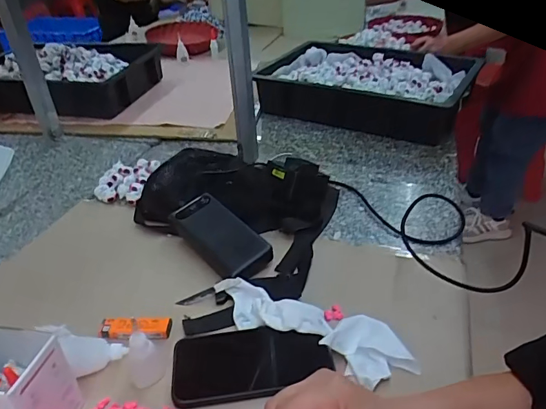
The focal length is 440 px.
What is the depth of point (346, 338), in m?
0.475
